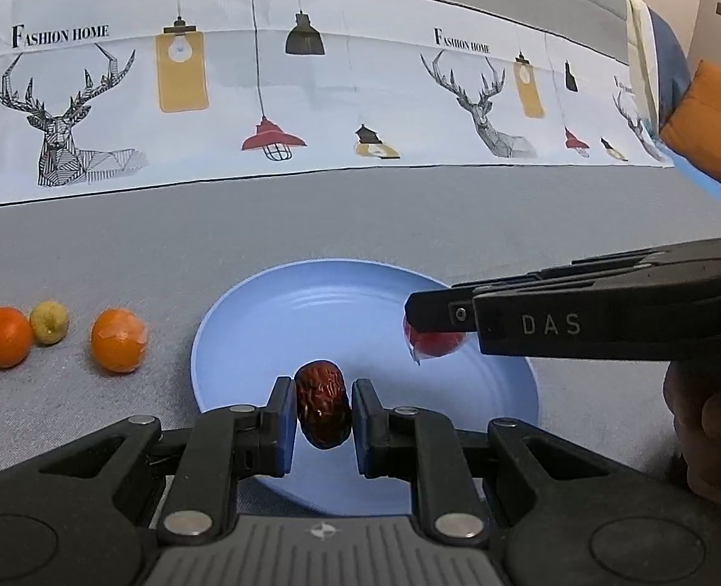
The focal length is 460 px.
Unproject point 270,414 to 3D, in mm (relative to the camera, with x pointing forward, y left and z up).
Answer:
(108, 22, -29)

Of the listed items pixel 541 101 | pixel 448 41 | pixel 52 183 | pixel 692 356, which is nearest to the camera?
pixel 692 356

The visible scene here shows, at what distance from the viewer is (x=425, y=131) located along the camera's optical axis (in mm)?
642

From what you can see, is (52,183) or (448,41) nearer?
(52,183)

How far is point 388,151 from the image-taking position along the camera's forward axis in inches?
23.00

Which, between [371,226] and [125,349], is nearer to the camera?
[125,349]

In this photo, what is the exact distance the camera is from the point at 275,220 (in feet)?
1.333

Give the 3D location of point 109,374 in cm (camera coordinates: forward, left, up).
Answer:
(23.5, 14.3, -4.8)

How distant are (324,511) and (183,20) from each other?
0.560 m

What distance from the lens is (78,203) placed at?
368 millimetres

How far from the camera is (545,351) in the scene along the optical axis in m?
0.128

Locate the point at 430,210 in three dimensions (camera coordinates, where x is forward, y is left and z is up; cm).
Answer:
(48.0, -7.5, 8.6)

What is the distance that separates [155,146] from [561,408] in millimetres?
471

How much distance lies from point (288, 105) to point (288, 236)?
24.9 centimetres

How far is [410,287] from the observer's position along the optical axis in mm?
330

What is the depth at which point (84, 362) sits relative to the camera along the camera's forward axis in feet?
0.778

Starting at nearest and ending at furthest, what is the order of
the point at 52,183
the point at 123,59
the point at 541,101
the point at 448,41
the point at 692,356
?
the point at 692,356 < the point at 52,183 < the point at 123,59 < the point at 448,41 < the point at 541,101

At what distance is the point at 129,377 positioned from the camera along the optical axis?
0.780 ft

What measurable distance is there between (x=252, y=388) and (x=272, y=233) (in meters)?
0.180

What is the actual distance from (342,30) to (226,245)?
1.315 ft

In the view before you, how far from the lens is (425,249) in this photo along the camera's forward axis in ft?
1.364

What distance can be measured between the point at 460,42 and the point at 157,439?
2.542 ft

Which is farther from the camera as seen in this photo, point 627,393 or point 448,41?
point 448,41
